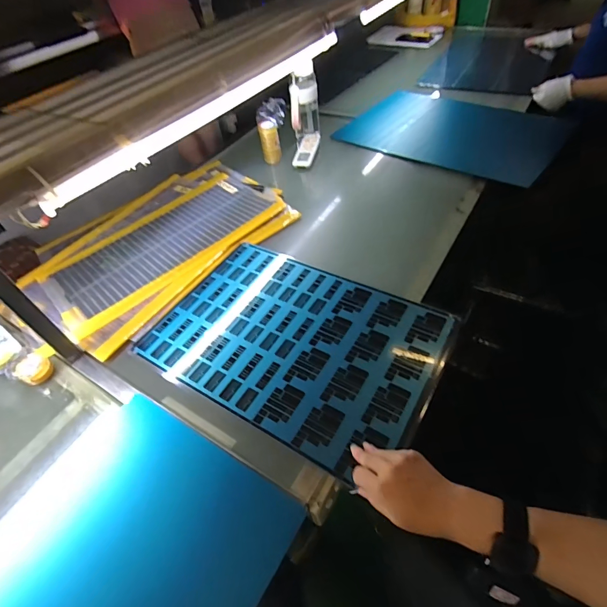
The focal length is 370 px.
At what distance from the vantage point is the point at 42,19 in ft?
4.85

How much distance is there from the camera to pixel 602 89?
102.9 centimetres

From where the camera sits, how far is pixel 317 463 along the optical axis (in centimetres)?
53.1

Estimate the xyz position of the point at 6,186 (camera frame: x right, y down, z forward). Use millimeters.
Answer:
(-411, -162, 516)

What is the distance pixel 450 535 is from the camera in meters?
0.39

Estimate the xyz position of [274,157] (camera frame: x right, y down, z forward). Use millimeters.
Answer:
(-84, -421, 1075)

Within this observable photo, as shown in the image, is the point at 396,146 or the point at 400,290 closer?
the point at 400,290

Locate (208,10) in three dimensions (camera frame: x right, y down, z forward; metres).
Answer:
(-0.467, -1.446, 1.842)

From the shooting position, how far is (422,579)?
1.744ft

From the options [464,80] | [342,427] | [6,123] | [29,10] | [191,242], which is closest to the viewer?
[342,427]

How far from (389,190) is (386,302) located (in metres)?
0.58

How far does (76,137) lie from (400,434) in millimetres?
670

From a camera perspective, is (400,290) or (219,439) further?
(400,290)

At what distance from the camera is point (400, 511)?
41.5cm

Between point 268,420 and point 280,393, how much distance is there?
48 millimetres

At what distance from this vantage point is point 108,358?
2.252ft

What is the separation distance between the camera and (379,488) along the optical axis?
0.43m

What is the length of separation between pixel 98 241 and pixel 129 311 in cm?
29.7

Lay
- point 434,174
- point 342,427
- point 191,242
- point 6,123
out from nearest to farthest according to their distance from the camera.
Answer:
point 342,427
point 6,123
point 191,242
point 434,174

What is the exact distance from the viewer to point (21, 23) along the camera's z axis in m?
1.43

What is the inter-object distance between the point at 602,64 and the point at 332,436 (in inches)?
50.59

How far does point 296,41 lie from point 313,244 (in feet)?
1.98

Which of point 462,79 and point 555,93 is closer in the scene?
point 555,93
